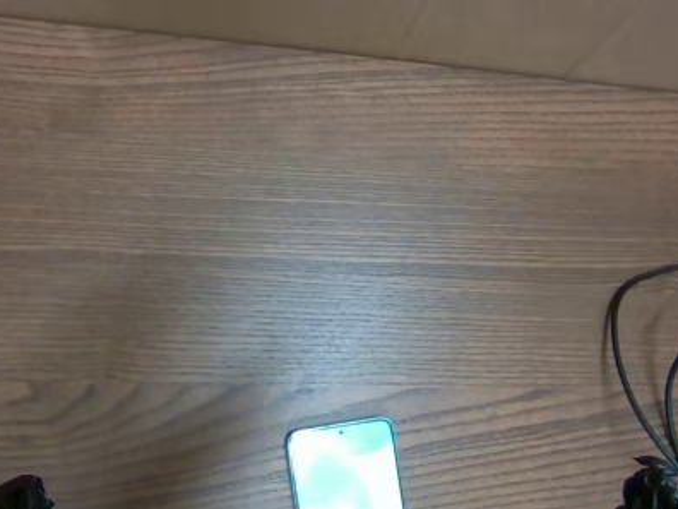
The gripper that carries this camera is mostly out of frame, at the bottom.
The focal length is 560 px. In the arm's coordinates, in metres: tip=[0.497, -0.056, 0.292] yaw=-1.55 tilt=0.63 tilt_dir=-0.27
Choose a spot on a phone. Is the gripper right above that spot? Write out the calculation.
Phone: at (343, 455)
Spot straight below the gripper: (230, 417)
Error right in the image ~ 0.078 m
Error up in the image ~ -0.025 m
Image right, in the arm's axes = (cos(yaw), sin(yaw)) = (cos(-1.55), sin(-1.55)) = (0.021, -1.000)
Image up, in the arm's axes = (-sin(yaw), cos(yaw)) = (1.000, 0.021)
Move = error right * image right + error up * image up = 0.078 * (0.021, -1.000) + (-0.025) * (1.000, 0.021) = (-0.023, -0.079) m
Goal = tip + move = (0.497, -0.056) + (-0.023, -0.079) = (0.474, -0.135) m
Length of the move = sqrt((-0.023)**2 + (-0.079)**2) = 0.082 m
Lined up (within 0.02 m)? 0.082 >= 0.02, so no
